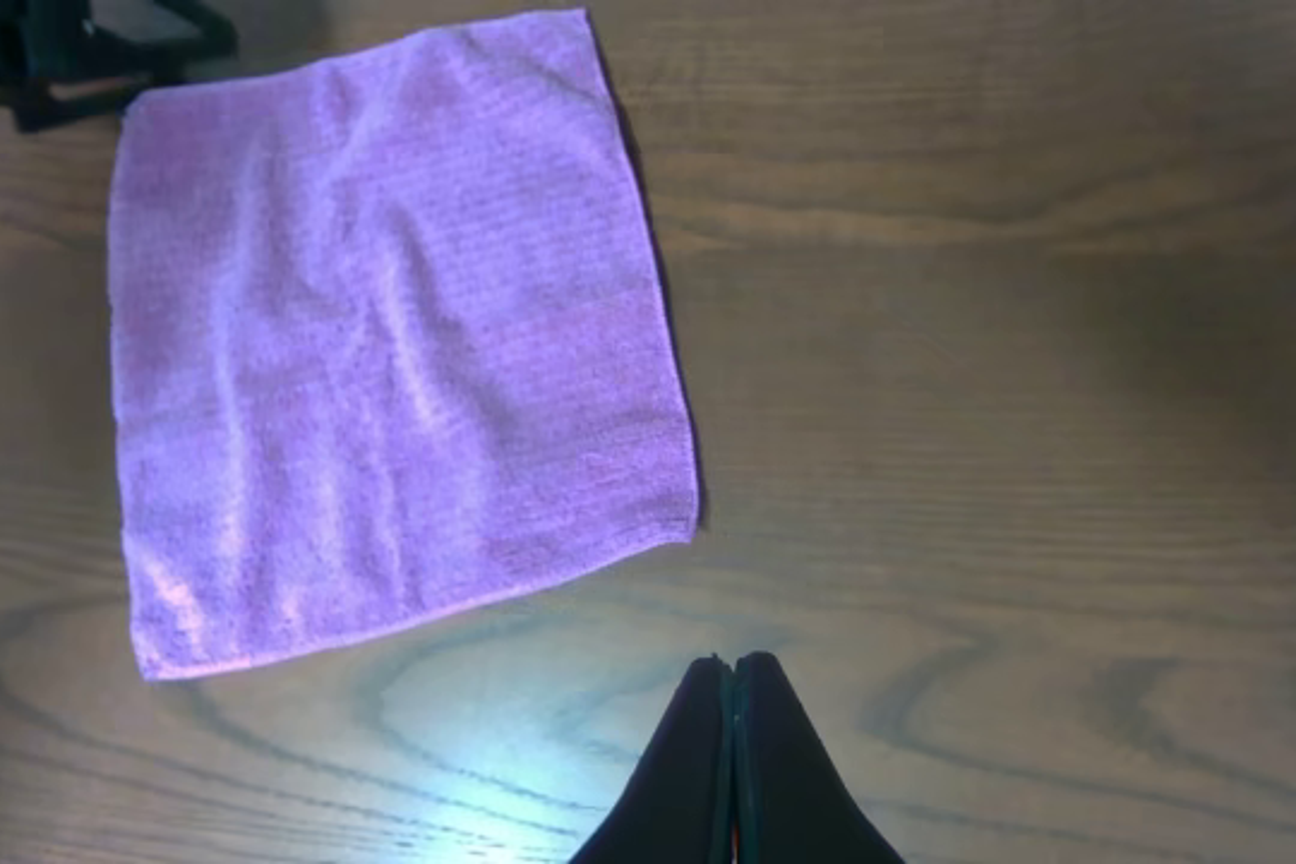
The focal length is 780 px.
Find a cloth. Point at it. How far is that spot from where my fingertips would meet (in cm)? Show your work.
Where the fingertips would meet: at (720, 714), depth: about 9.5 cm
Cloth: at (406, 433), depth: about 37.5 cm
Forward = object depth - fingertip depth = 37.5 - 9.5 = 28.0 cm
Right of the fingertips: about -15.2 cm
Down from the fingertips: about -3.3 cm
Straight-line distance = sqrt(forward^2 + right^2 + down^2) = sqrt(28.0^2 + (-15.2)^2 + (-3.3)^2) = 32.0 cm
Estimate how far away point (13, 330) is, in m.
0.417
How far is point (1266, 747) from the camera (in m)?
0.311
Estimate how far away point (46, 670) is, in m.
0.378
